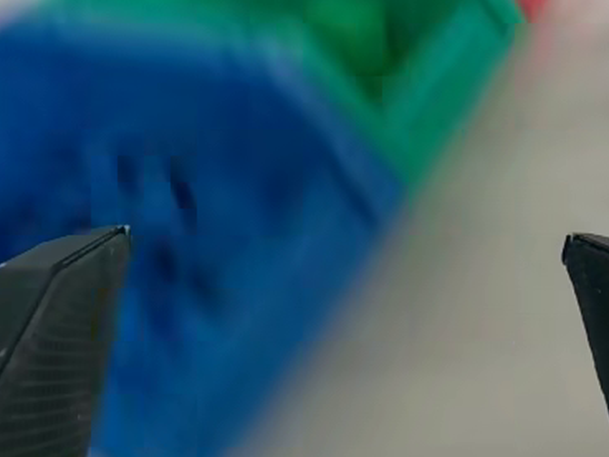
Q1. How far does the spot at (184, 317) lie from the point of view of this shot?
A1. 0.210 meters

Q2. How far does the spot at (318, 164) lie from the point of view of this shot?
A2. 0.212 meters

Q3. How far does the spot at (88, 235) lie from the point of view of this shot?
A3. 0.094 meters

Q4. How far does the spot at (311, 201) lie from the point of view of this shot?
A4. 0.206 meters

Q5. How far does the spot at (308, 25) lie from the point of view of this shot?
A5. 0.312 meters

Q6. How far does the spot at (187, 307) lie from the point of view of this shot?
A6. 0.215 meters

